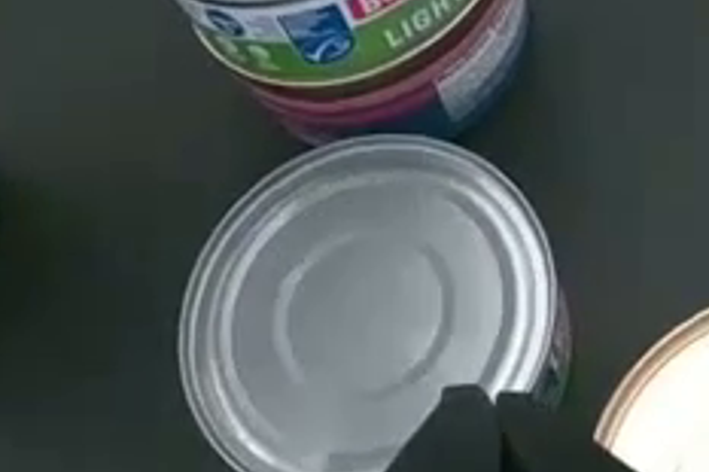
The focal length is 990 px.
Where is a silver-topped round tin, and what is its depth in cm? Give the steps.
Location: (372, 293)
Edges: (191, 404), (537, 218)
Size in pixels = √((537 − 191)² + (404 − 218)²) = 393 px
True size ≈ 8.4 cm
Depth = focal length × true size ÷ size in pixels = 990 × 8.4 ÷ 393 = 21.2 cm
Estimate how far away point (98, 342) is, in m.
0.271
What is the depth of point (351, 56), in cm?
21.8
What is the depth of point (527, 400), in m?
0.103
